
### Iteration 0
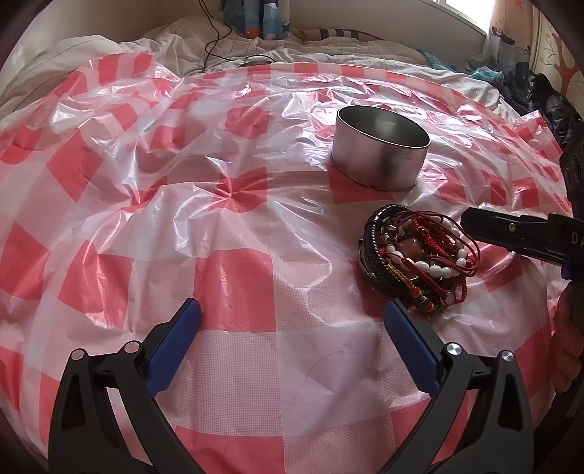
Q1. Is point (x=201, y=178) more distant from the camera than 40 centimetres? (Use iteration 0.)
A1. Nope

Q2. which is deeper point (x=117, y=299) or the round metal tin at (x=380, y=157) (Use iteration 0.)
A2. The round metal tin at (x=380, y=157)


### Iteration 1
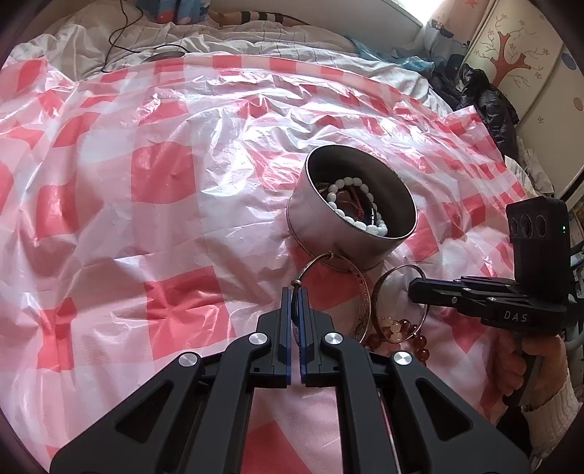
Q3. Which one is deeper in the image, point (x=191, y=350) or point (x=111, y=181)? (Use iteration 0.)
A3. Point (x=111, y=181)

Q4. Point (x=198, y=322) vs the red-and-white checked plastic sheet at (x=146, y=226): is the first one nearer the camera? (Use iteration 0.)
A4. Yep

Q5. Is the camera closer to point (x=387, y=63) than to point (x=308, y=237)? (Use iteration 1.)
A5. Nope

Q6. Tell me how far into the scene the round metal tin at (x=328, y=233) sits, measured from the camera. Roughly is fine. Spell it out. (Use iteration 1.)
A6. Fourteen centimetres

